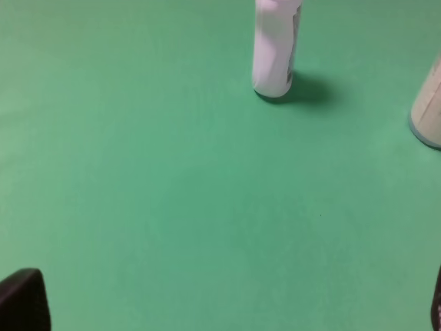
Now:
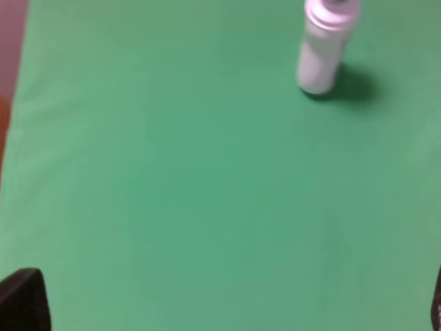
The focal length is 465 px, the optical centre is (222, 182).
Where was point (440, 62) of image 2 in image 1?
[390, 69]
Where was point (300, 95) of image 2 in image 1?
[255, 98]
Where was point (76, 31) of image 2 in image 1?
[27, 52]
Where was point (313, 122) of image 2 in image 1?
[272, 122]
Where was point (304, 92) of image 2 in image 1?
[260, 96]
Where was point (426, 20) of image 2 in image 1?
[371, 37]
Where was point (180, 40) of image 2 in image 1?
[134, 57]
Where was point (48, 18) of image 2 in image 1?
out of view
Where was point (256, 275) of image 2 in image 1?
[218, 276]
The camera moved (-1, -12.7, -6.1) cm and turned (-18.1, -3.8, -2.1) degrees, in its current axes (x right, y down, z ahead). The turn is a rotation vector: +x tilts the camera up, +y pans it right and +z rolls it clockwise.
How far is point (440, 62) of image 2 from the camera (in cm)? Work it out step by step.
Match in image 1: (390, 69)
Lens distortion: small
Without the rotation = (390, 69) rotated by (18.1, 3.8, 2.1) degrees = (461, -104)
Disparity in y = -104 - 62 = -166 px
Pixels from centre = -104 - 182 = -286 px
Depth = (focal length · move down - pixels from centre · move ahead) / disparity = (465 · (-12.7) - (-286) · (-6.1)) / (-166) = (-5905.5 - 1744.6) / (-166) = -7650.1 / (-166) = 46.1 cm
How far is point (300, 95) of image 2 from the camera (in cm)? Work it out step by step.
Match in image 1: (255, 98)
Lens distortion: small
Without the rotation = (255, 98) rotated by (18.1, 3.8, 2.1) degrees = (299, -68)
Disparity in y = -68 - 95 = -163 px
Pixels from centre = -68 - 182 = -250 px
Depth = (focal length · move down - pixels from centre · move ahead) / disparity = (465 · (-12.7) - (-250) · (-6.1)) / (-163) = (-5905.5 - 1525) / (-163) = -7430.5 / (-163) = 45.6 cm
